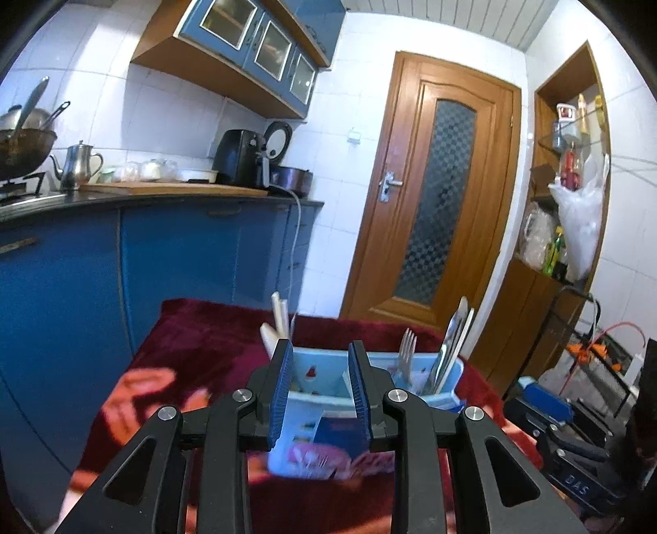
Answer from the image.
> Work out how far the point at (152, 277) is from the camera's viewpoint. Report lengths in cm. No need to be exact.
53
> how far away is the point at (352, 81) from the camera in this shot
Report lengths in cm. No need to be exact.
124
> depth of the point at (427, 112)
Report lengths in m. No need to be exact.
1.16
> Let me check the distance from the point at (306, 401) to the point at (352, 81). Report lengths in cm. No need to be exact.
175
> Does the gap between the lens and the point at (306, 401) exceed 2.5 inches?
yes
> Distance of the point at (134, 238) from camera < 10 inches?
no
